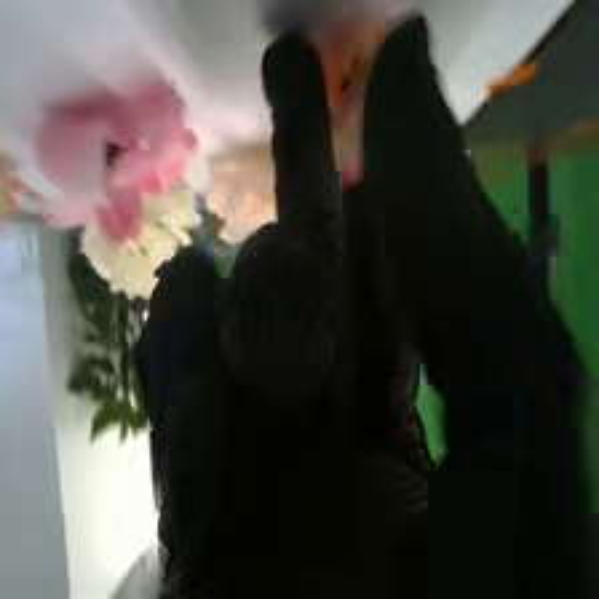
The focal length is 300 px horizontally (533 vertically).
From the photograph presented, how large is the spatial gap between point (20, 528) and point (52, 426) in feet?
1.704

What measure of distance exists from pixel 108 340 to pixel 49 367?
0.421m

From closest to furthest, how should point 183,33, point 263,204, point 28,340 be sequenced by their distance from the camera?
1. point 183,33
2. point 263,204
3. point 28,340

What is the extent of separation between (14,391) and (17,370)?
0.097 meters

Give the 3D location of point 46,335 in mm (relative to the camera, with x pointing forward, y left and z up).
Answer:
(2351, 2008, -170)

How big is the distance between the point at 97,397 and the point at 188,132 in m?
3.176

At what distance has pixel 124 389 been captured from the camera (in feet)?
8.906

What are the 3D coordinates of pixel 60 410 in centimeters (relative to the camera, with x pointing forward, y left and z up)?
(241.9, 195.8, -51.5)

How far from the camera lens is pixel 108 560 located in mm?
2688

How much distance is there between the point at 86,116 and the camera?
0.377 ft

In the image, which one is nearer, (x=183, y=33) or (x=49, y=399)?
(x=183, y=33)

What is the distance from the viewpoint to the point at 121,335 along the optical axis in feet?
8.886

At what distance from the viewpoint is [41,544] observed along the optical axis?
237.7 cm

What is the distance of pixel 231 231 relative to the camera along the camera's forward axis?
16.9 centimetres

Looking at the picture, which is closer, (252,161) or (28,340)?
(252,161)

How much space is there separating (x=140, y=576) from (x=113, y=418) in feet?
3.314

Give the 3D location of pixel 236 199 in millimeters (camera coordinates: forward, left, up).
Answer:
(164, 36, 30)

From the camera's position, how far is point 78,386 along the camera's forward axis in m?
2.565

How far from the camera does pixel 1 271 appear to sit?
2301 mm

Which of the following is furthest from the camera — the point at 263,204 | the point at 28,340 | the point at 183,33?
the point at 28,340

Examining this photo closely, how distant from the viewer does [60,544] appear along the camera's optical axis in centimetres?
237.9

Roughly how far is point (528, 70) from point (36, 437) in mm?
3191

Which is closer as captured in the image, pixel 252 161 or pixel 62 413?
pixel 252 161
